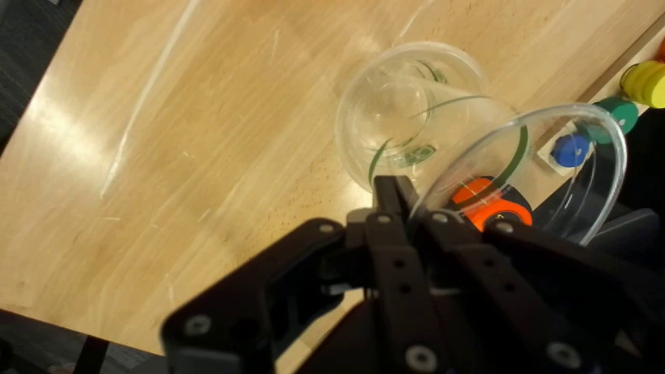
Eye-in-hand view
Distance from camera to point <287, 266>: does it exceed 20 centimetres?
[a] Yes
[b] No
b
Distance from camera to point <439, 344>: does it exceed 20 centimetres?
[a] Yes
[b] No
b
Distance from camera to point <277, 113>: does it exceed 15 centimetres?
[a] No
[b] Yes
b
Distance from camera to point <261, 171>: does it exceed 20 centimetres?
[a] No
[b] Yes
b
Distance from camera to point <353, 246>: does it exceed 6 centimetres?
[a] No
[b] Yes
b
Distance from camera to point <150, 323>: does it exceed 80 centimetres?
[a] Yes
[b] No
b
